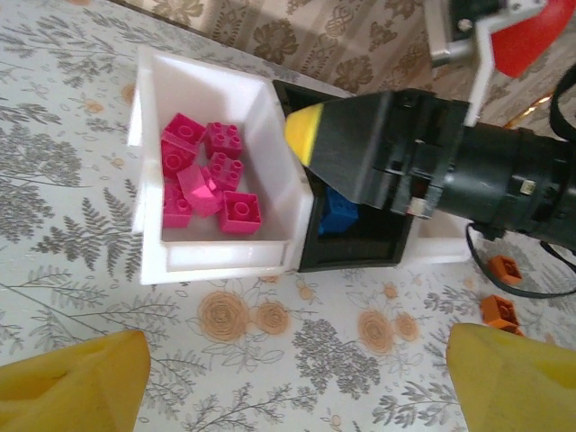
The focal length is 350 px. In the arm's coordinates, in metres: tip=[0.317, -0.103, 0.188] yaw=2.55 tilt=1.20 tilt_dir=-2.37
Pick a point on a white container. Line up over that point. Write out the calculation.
White container: at (211, 256)
Where the gripper would land: below the image
Error right in the image ≈ 0.000 m
Error up in the image ≈ 0.105 m
Image right, in the arm's axes = (cos(yaw), sin(yaw)) = (cos(2.55), sin(2.55)) = (-0.830, 0.558)
Image up, in the arm's axes = (-sin(yaw), cos(yaw)) = (-0.558, -0.830)
Move = error right * image right + error up * image up = 0.000 * (-0.830, 0.558) + 0.105 * (-0.558, -0.830) = (-0.059, -0.087) m
Target = tip + move = (0.317, -0.103) + (-0.059, -0.087) = (0.258, -0.190) m
Length of the move = sqrt((-0.059)^2 + (-0.087)^2) = 0.105 m
Already lined up (within 0.02 m)? 0.105 >= 0.02, so no
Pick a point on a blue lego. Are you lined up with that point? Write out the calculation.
Blue lego: at (337, 216)
Where the gripper would land: below the image
Error right in the image ≈ 0.111 m
Error up in the image ≈ 0.181 m
Image right, in the arm's axes = (cos(yaw), sin(yaw)) = (cos(2.55), sin(2.55)) = (-0.830, 0.558)
Image up, in the arm's axes = (-sin(yaw), cos(yaw)) = (-0.558, -0.830)
Move = error right * image right + error up * image up = 0.111 * (-0.830, 0.558) + 0.181 * (-0.558, -0.830) = (-0.193, -0.088) m
Target = tip + move = (0.317, -0.103) + (-0.193, -0.088) = (0.124, -0.191) m
Length of the move = sqrt((-0.193)^2 + (-0.088)^2) = 0.212 m
Lined up (within 0.02 m)? 0.212 >= 0.02, so no
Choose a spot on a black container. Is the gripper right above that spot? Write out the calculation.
Black container: at (360, 256)
Where the gripper would land: below the image
Error right in the image ≈ 0.136 m
Error up in the image ≈ 0.146 m
Image right, in the arm's axes = (cos(yaw), sin(yaw)) = (cos(2.55), sin(2.55)) = (-0.830, 0.558)
Image up, in the arm's axes = (-sin(yaw), cos(yaw)) = (-0.558, -0.830)
Move = error right * image right + error up * image up = 0.136 * (-0.830, 0.558) + 0.146 * (-0.558, -0.830) = (-0.194, -0.045) m
Target = tip + move = (0.317, -0.103) + (-0.194, -0.045) = (0.123, -0.148) m
Length of the move = sqrt((-0.194)^2 + (-0.045)^2) = 0.199 m
Lined up (within 0.02 m)? 0.199 >= 0.02, so no
